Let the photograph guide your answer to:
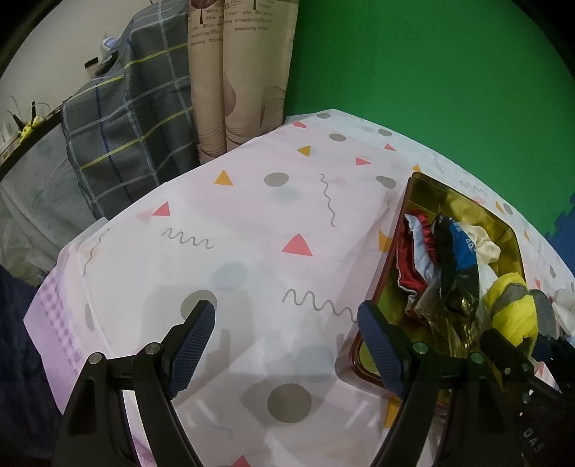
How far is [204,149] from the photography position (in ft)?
1.417

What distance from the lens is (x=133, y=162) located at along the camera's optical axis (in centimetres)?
46.6

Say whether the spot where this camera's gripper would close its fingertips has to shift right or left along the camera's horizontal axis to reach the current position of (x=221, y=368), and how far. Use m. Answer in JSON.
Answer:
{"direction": "left", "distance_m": 0.049}

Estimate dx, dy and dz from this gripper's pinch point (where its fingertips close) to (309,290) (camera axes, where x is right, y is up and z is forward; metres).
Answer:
(0.020, -0.004, 0.054)

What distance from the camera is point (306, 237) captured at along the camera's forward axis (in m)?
0.218

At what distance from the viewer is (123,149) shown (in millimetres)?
429

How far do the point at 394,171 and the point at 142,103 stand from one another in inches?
23.88

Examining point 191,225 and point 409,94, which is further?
point 409,94

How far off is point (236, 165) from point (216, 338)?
9.21 inches

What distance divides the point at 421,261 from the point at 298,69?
57.2 cm

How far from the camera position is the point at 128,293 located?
17.2 centimetres

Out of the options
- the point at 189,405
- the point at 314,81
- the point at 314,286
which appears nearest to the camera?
the point at 189,405

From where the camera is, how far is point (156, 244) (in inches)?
8.29

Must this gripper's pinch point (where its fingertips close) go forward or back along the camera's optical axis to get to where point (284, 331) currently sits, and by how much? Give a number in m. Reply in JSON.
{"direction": "forward", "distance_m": 0.032}

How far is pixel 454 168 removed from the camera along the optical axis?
33.3 cm

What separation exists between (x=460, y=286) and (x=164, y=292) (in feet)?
0.771

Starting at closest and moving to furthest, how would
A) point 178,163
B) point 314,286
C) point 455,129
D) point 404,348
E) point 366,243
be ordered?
point 404,348, point 314,286, point 366,243, point 455,129, point 178,163

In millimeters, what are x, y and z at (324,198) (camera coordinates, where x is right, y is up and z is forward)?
(45, 54, 255)

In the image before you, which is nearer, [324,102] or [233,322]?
[233,322]

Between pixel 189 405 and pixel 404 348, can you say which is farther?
pixel 189 405

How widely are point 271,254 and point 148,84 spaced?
23.72 inches

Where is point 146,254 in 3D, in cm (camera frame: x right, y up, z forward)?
(-14.7, -1.1, 20.1)

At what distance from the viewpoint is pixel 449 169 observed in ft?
1.073

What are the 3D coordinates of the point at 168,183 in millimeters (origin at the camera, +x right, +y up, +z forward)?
(-165, 85, 271)

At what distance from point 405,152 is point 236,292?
14.93 inches

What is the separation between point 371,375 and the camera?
105mm

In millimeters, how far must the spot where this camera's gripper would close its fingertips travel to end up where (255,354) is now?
57
